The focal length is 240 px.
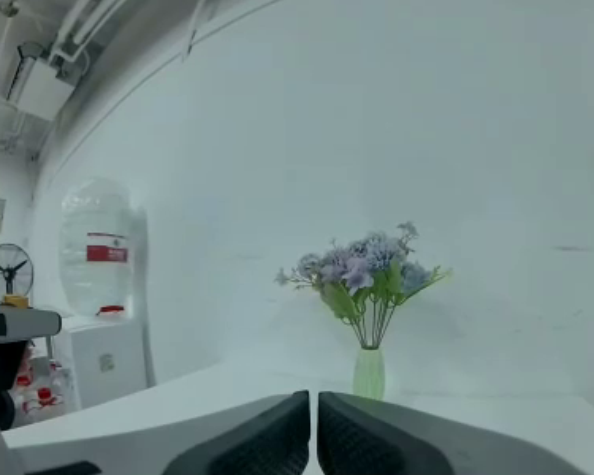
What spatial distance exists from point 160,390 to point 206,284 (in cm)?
33.9

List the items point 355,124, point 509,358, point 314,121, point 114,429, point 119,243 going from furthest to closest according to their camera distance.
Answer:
point 119,243, point 314,121, point 355,124, point 509,358, point 114,429

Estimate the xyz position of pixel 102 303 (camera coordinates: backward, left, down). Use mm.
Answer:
(-741, 735, 220)

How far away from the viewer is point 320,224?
57.0 centimetres

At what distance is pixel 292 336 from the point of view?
0.552m

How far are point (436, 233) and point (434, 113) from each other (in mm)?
294

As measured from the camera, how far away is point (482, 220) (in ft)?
1.359

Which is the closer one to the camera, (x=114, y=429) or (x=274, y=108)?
(x=114, y=429)

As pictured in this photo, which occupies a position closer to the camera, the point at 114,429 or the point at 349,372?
the point at 114,429

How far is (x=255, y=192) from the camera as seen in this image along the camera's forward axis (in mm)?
675

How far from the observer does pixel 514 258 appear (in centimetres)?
37.2

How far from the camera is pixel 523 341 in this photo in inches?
13.00

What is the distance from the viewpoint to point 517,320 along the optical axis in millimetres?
346

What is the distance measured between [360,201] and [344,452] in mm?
514

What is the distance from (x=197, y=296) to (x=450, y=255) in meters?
0.709

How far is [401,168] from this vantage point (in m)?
0.508

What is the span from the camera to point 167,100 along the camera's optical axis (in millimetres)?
1038

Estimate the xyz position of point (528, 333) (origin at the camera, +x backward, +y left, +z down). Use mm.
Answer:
(-329, -461, 174)

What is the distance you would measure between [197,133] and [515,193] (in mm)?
990

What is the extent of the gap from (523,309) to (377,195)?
0.393 metres

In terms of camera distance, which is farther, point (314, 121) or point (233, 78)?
point (233, 78)

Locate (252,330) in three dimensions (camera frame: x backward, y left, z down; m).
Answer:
(-0.605, 0.122, 0.246)

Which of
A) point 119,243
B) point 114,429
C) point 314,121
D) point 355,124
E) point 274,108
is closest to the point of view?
point 114,429
